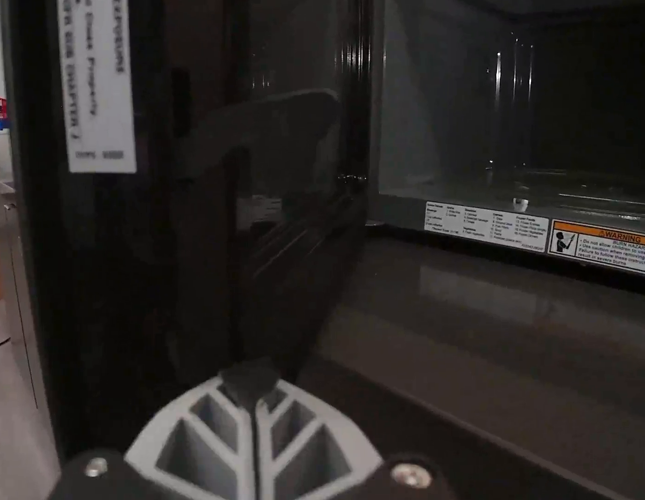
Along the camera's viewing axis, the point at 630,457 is 0.159 meters out.
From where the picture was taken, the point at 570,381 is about 0.215 meters away.
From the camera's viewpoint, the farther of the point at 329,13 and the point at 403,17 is the point at 403,17.
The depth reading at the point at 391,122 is 0.484 meters.
